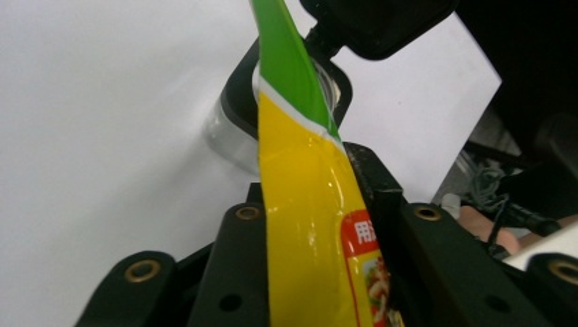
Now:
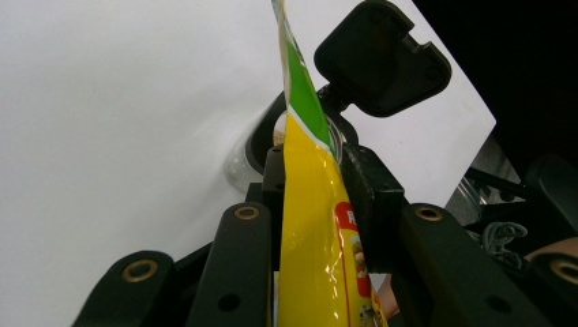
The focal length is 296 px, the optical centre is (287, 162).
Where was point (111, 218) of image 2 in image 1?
[72, 189]
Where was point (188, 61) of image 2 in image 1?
[157, 12]
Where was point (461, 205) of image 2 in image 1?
[460, 180]
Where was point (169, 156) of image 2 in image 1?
[139, 118]
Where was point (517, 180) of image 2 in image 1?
[516, 152]
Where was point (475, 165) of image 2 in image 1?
[474, 138]
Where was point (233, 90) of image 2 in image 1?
[211, 45]
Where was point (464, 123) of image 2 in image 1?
[467, 83]
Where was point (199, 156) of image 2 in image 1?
[174, 118]
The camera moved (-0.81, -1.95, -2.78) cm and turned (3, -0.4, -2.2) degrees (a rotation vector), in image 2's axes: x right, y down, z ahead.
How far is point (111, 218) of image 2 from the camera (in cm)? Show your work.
Match in image 1: (72, 189)
Lens distortion: small
Without the rotation = (72, 189) rotated by (-3, 0.4, 2.2) degrees = (73, 196)
Parallax in x = 73 - 111 = -38 px
Pixels from centre = 73 - 287 = -214 px
Depth = (focal length * move right - pixels from centre * move ahead) / parallax = (296 * (-0.81) - (-214) * (-2.78)) / (-38) = (-239.76 - 594.92) / (-38) = -834.68 / (-38) = 22.0 cm
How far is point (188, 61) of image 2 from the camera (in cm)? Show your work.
Match in image 1: (157, 12)
Lens distortion: small
Without the rotation = (157, 12) rotated by (-3, 0.4, 2.2) degrees = (168, 27)
Parallax in y = 27 - 61 = -34 px
Pixels from centre = 27 - 162 = -135 px
Depth = (focal length * move down - pixels from centre * move ahead) / parallax = (296 * (-1.95) - (-135) * (-2.78)) / (-34) = (-577.2 - 375.3) / (-34) = -952.5 / (-34) = 28.0 cm
